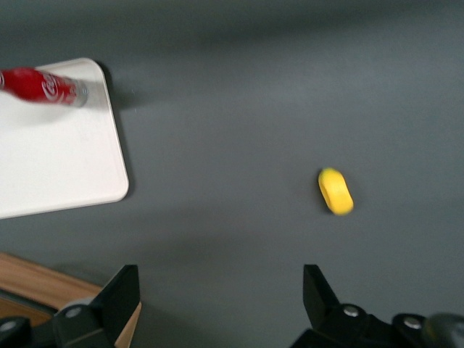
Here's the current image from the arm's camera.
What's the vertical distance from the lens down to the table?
The camera is at 20.3 in.
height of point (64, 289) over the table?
It's 1.4 in up.
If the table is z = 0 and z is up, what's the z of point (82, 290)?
It's 1.0 in up.
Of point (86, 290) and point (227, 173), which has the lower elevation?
It's point (227, 173).
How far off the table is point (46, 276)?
It's 0.7 in up.
